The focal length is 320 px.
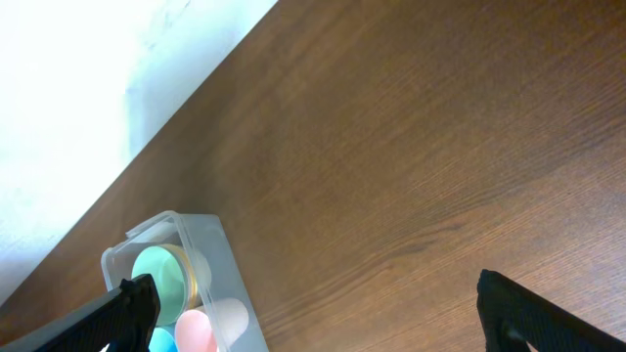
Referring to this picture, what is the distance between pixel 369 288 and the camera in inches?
16.14

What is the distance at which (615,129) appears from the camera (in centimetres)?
31.1

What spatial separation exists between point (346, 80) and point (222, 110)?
221mm

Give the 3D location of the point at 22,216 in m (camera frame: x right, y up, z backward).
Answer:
(-0.552, -0.080, -0.602)

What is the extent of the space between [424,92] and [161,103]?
0.43m

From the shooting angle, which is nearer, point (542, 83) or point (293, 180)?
point (542, 83)

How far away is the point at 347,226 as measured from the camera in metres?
0.43

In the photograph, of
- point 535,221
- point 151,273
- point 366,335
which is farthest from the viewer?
point 151,273

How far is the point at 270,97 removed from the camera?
1.614 ft

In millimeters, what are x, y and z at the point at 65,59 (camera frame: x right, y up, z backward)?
(-309, 146, -395)

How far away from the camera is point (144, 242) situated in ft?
1.66

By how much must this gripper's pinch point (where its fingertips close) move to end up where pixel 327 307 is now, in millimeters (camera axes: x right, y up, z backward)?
(24, -147, -339)

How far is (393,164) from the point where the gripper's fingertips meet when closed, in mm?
331

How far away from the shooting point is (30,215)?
61.3 centimetres

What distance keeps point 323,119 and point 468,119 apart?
0.609 ft

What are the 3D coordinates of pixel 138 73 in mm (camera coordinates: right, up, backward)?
(-257, 151, -471)

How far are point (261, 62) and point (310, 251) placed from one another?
303 mm

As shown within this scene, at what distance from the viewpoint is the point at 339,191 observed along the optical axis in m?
0.43

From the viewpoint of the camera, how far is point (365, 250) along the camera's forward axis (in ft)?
1.36

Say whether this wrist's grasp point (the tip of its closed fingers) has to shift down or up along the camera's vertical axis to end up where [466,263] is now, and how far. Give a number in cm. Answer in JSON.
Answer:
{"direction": "down", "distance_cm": 6.7}

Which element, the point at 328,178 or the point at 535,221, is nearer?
the point at 535,221

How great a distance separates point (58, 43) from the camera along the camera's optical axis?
14.83 inches

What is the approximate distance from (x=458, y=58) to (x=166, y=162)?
50.4 cm

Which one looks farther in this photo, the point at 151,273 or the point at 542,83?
the point at 151,273

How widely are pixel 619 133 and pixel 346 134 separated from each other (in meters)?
0.28

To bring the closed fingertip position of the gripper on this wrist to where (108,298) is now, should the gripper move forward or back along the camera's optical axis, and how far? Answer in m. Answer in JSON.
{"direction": "back", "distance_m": 0.019}

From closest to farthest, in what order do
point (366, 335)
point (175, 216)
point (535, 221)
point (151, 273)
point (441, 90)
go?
point (535, 221), point (441, 90), point (366, 335), point (175, 216), point (151, 273)
